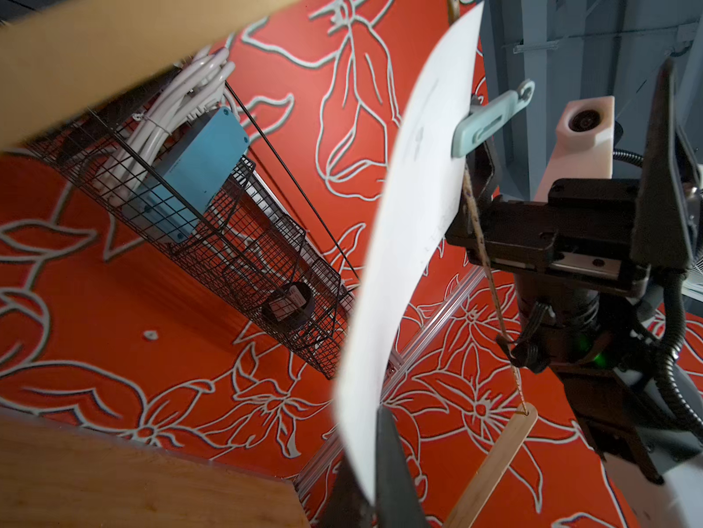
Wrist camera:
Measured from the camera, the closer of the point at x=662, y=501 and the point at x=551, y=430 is the point at x=662, y=501.
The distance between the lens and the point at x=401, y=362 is 880 mm.
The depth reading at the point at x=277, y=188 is 487 mm.
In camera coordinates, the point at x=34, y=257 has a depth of 373 mm.
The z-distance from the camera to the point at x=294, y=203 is 512 mm.
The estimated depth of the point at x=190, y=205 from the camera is 281 mm.
